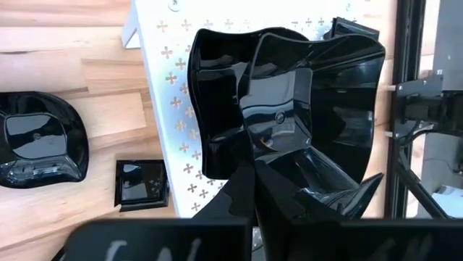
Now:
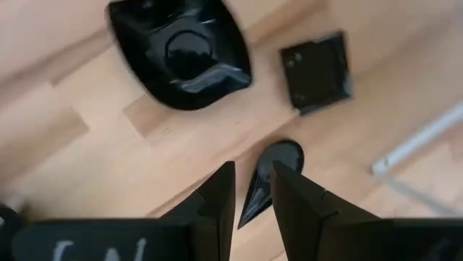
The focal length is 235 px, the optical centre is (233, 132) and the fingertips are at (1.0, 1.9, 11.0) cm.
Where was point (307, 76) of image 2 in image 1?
[132, 183]
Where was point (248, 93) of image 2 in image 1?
[80, 183]
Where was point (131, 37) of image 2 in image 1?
out of view
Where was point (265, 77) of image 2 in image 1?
[99, 176]
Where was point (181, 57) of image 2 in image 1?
[27, 140]
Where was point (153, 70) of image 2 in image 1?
out of view
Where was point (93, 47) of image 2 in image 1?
out of view
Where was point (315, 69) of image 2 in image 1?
[141, 180]
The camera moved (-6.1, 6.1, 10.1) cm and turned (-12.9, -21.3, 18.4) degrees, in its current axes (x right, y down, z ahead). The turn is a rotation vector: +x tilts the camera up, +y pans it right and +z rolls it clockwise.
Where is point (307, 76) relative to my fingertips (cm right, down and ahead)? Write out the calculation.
Match in image 1: (132, 183)
Lens distortion: small
Without the rotation = (132, 183) rotated by (12.9, 21.3, -18.4) degrees = (236, 141)
Disparity in x = 236 − 307 = -71 px
Pixels from centre = 236 − 233 = 3 px
Depth = (focal length × move right − pixels from centre × move ahead) ÷ disparity = (235 × (-6.1) − 3 × 10.1) ÷ (-71) = (-1433.5 − 30.3) ÷ (-71) = -1463.8 ÷ (-71) = 20.6 cm
Right of the camera = (x − centre x) × depth ÷ focal length = (307 − 233) × 20.6 ÷ 235 = 6.5 cm
Down from the camera = (y − centre y) × depth ÷ focal length = (76 − 132) × 20.6 ÷ 235 = -4.9 cm
From the fingertips = (right, down, depth) − fingertips = (6.5, -4.9, 20.6) − (1.0, 1.9, 11.0) = (5.5, -6.8, 9.6) cm
Between the fingers? no
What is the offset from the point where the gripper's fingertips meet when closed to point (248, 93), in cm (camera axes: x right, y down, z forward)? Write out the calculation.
Match in image 1: (80, 183)
Lens distortion: small
Without the rotation = (80, 183) rotated by (12.9, 21.3, -18.4) degrees = (197, 152)
Disparity in y = 152 − 93 = 59 px
Pixels from centre = 152 − 132 = 20 px
Depth = (focal length × move down − pixels from centre × move ahead) ÷ disparity = (235 × 6.1 − 20 × 10.1) ÷ 59 = (1433.5 − 202) ÷ 59 = 1231.5 ÷ 59 = 20.9 cm
Right of the camera = (x − centre x) × depth ÷ focal length = (248 − 233) × 20.9 ÷ 235 = 1.3 cm
Down from the camera = (y − centre y) × depth ÷ focal length = (93 − 132) × 20.9 ÷ 235 = -3.5 cm
From the fingertips = (right, down, depth) − fingertips = (1.3, -3.5, 20.9) − (1.0, 1.9, 11.0) = (0.3, -5.4, 9.9) cm
Between the fingers? no
